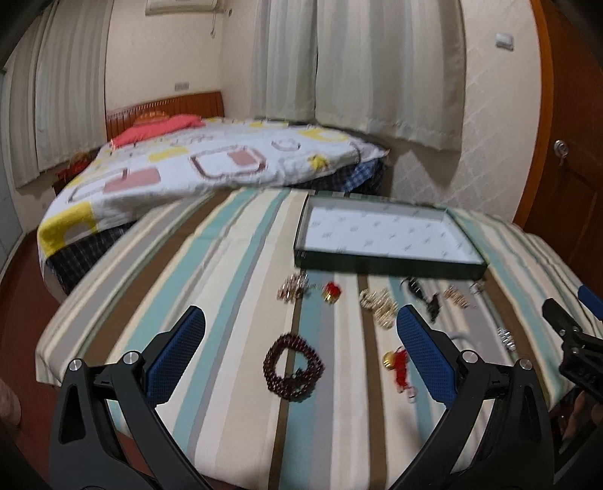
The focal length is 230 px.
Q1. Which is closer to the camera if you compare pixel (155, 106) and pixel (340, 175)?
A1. Pixel (340, 175)

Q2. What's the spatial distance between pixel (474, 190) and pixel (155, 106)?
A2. 282.5 centimetres

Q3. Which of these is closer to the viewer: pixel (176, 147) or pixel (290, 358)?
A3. Pixel (290, 358)

